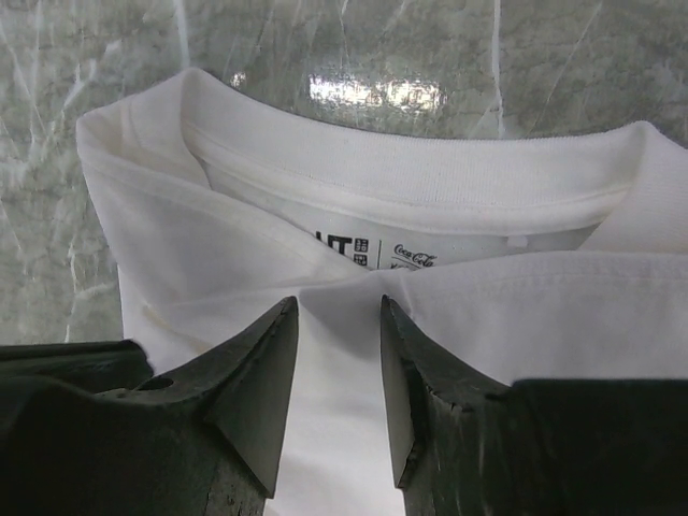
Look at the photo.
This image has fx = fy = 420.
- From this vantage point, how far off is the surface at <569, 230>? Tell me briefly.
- Estimated at 5.1 in.
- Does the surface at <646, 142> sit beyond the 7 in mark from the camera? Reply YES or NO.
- NO
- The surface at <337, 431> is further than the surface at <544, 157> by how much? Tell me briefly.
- Close to 2.1 in.
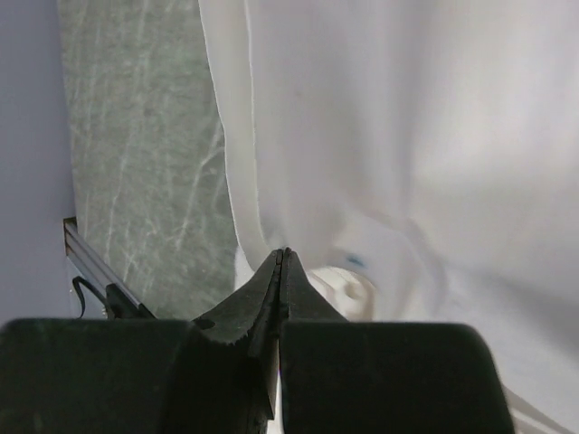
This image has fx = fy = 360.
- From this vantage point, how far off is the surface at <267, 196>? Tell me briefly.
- Estimated at 9.6 in.
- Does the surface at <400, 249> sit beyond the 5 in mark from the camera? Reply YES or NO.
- YES
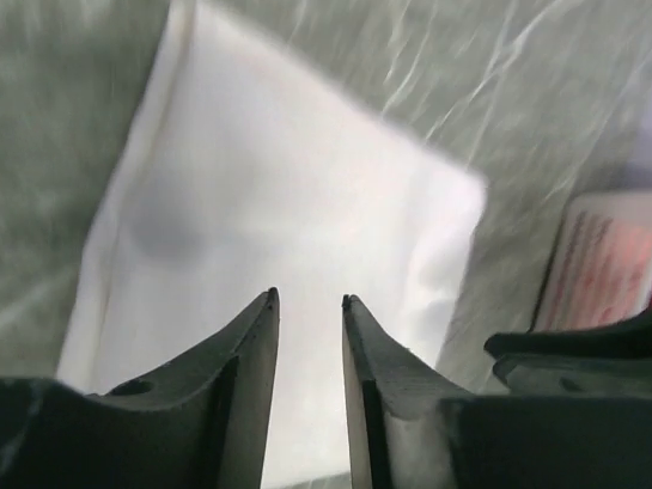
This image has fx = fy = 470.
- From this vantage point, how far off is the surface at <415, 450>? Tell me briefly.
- Estimated at 1.7 in.
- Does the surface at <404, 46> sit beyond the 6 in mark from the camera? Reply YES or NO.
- YES
